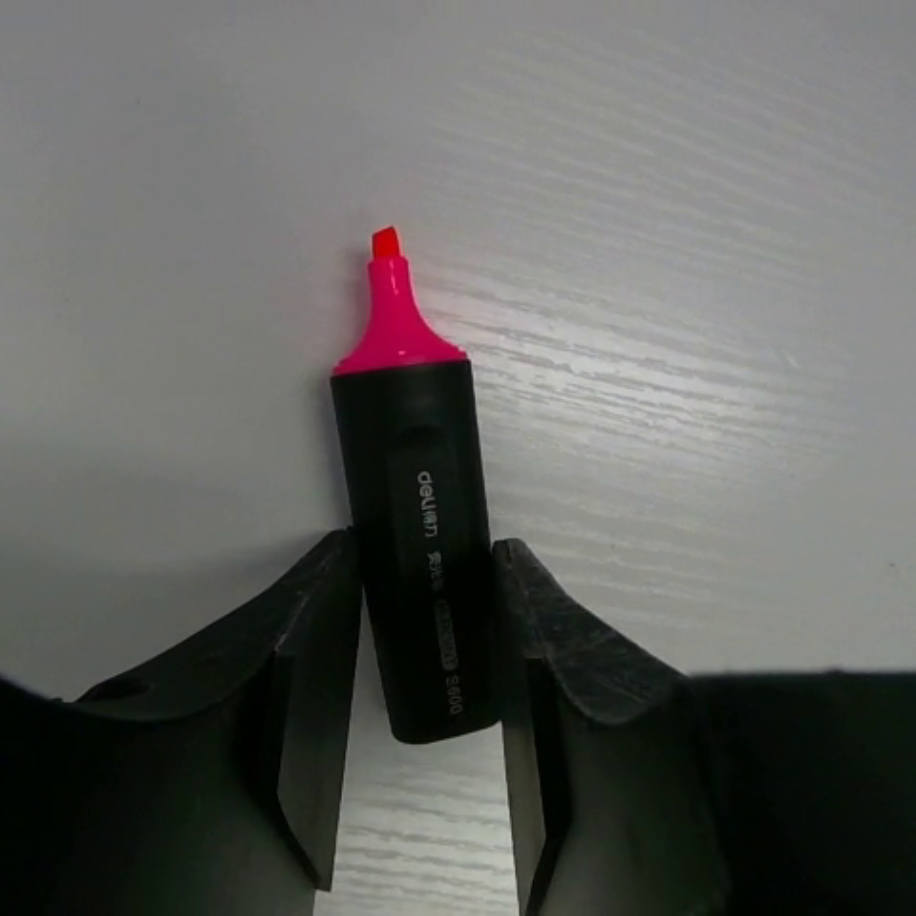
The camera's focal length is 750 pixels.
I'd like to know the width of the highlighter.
About 1.0 inches
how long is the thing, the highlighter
About 3.8 inches
